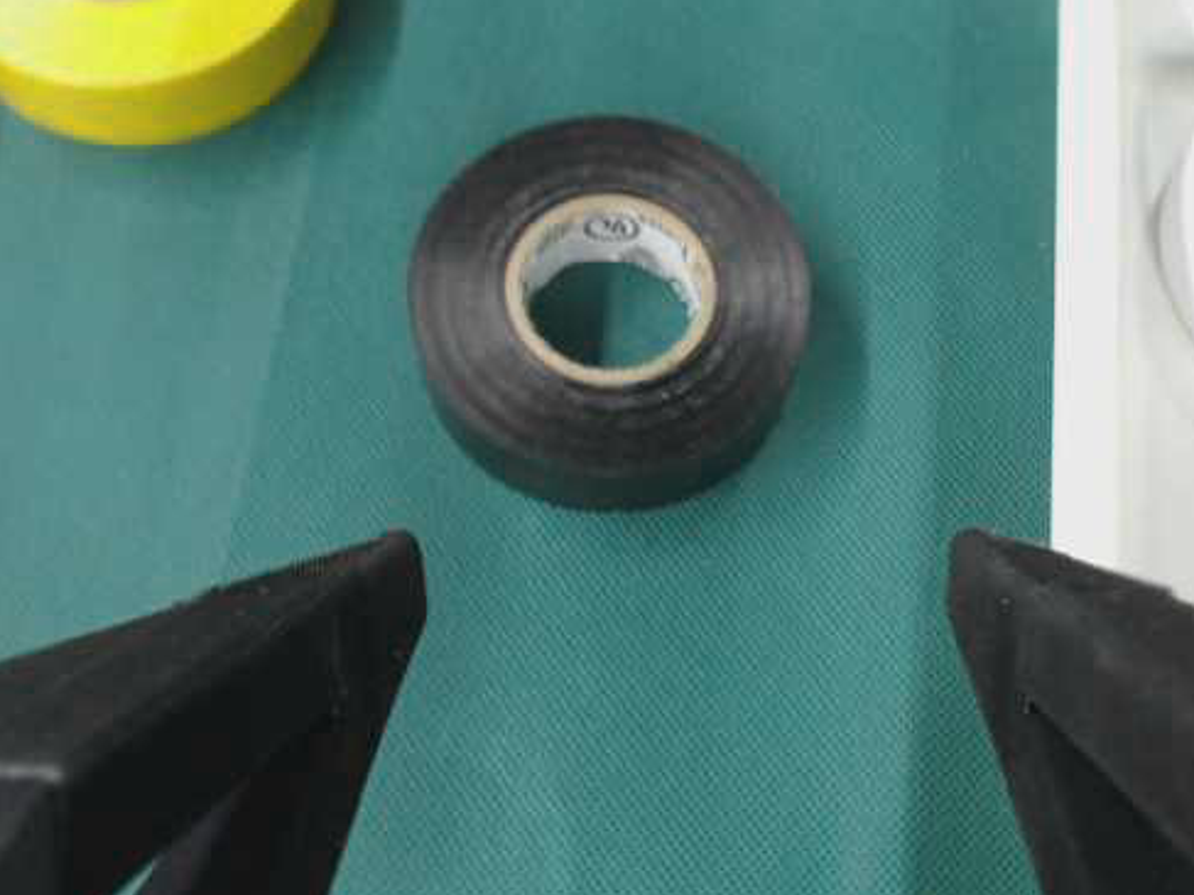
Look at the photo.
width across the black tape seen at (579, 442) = 2.7 inches.
